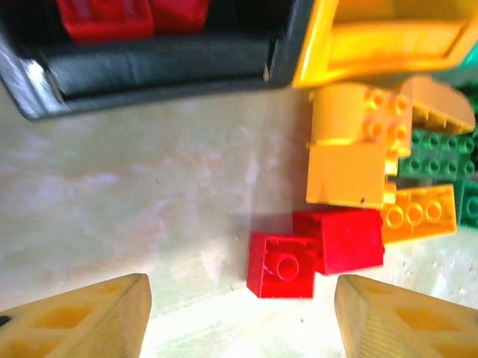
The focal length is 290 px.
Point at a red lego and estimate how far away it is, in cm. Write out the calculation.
Location: (281, 272)
Edge pixels: (249, 264), (313, 270)
Apparent size = √((313 - 249)² + (270 - 264)²) = 64 px
True size ≈ 3.5 cm
Depth = focal length · true size / apparent size = 290 · 3.5 / 64 = 15.9 cm
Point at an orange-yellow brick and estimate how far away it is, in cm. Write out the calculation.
Location: (422, 212)
Edge pixels: (415, 188), (420, 238)
Apparent size = √((420 - 415)² + (238 - 188)²) = 50 px
True size ≈ 3.2 cm
Depth = focal length · true size / apparent size = 290 · 3.2 / 50 = 18.6 cm
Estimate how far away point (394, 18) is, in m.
0.21
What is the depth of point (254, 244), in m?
0.16
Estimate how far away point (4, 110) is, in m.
0.14
